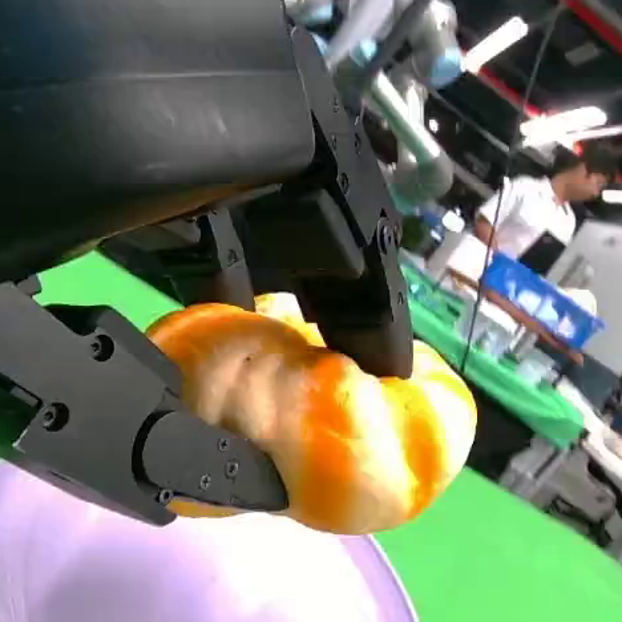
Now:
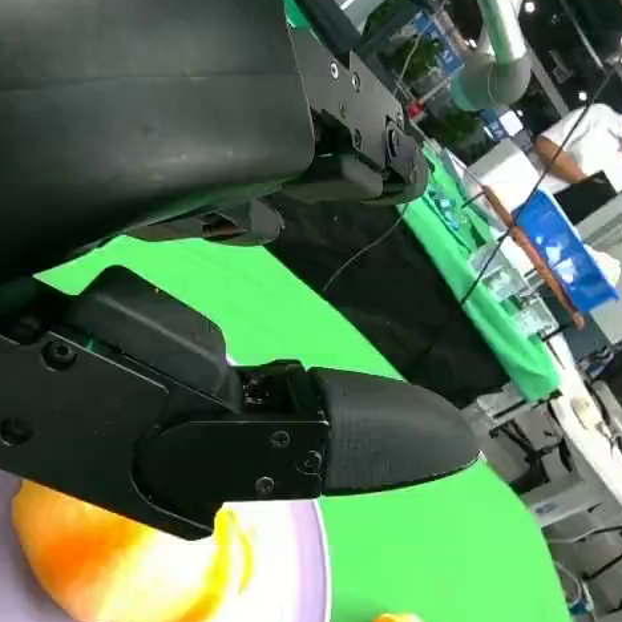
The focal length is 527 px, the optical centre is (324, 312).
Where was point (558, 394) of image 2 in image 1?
[587, 433]
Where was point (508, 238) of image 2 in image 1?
[483, 301]
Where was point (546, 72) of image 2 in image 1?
[468, 172]
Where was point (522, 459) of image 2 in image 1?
[587, 531]
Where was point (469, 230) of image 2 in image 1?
[445, 306]
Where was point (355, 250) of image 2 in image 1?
hidden
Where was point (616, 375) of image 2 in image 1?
out of view
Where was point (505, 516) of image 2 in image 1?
[579, 555]
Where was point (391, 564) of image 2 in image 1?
[475, 607]
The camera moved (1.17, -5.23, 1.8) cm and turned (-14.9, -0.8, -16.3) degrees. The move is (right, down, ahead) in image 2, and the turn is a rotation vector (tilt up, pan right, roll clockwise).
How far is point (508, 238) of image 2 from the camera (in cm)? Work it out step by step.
In image 1: (483, 301)
Lens distortion: small
With the camera's turn undone = (483, 301) rotated by (14.9, 0.8, 16.3) degrees = (512, 210)
Disparity in y = 210 - 238 = -28 px
Pixels from centre = 210 - 312 = -102 px
Depth = (focal length * move down - pixels from centre * move ahead) / disparity = (527 * (-5.23) - (-102) * 1.8) / (-28) = (-2756.21 - (-183.6)) / (-28) = -2572.61 / (-28) = 91.9 cm
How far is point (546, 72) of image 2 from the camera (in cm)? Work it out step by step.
In image 1: (468, 172)
Lens distortion: small
With the camera's turn undone = (468, 172) rotated by (14.9, 0.8, 16.3) degrees = (549, 66)
Disparity in y = 66 - 72 = -6 px, too small to triangulate
Depth by eye ≈ 523.3 cm
